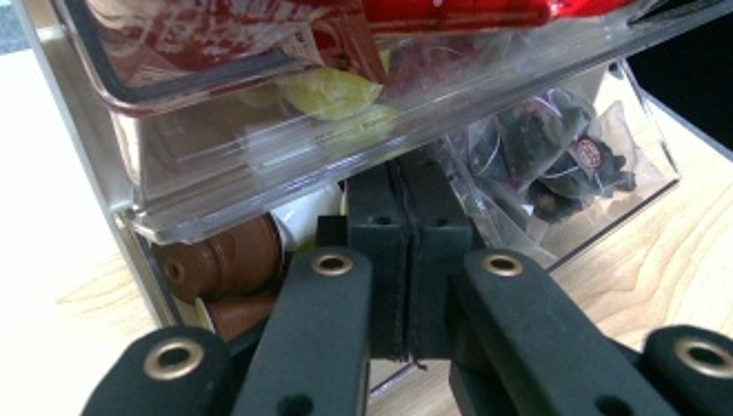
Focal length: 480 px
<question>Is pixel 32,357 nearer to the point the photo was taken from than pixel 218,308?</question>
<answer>No</answer>
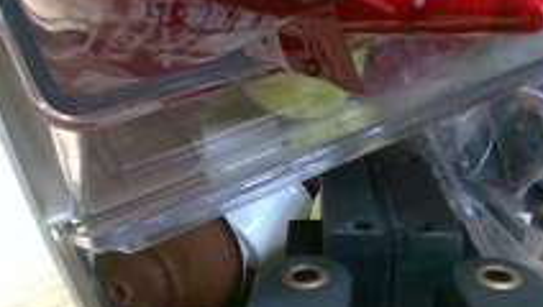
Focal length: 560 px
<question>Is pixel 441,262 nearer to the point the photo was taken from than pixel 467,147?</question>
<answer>Yes</answer>
